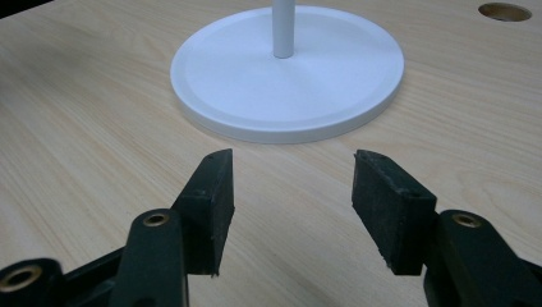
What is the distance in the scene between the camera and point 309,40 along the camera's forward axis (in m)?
0.27

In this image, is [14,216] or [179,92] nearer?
[14,216]

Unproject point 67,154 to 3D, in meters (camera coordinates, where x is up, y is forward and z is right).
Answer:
(-0.001, 0.206, -0.152)

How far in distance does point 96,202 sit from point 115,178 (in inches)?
0.77

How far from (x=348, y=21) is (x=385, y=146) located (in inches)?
6.55

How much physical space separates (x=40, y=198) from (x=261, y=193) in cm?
14.6

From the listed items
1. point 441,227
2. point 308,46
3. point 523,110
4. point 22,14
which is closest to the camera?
point 441,227

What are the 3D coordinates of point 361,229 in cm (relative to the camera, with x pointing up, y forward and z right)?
(-4.2, 15.3, 5.0)

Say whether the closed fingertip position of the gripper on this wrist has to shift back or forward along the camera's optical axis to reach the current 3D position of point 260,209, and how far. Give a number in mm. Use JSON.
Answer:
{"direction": "forward", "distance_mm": 53}

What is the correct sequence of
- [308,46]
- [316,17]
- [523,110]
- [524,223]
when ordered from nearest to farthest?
[524,223] → [523,110] → [308,46] → [316,17]

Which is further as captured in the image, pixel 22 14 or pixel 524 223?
pixel 22 14

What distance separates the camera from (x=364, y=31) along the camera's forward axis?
0.27 metres

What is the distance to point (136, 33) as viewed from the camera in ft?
1.08

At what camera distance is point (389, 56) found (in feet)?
0.79

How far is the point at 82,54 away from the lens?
1.003 ft

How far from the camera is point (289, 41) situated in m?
0.24

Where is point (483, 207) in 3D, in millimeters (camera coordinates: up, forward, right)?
(-31, 156, 121)

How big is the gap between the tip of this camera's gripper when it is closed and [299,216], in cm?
5.7

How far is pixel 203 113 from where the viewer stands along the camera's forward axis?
20.8 centimetres

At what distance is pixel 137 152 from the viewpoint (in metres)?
0.20

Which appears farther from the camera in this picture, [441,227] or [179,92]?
[179,92]

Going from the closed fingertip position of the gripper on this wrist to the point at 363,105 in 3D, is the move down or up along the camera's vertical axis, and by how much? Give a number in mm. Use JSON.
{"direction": "up", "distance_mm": 41}

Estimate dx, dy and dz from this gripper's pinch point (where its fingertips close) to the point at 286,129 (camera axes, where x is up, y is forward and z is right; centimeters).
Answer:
(2.2, 7.8, 0.2)

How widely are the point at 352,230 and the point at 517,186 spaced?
10.5 cm

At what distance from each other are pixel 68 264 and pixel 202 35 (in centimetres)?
23.5

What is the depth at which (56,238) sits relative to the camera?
161 millimetres

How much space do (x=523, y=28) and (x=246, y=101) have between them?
29.4cm
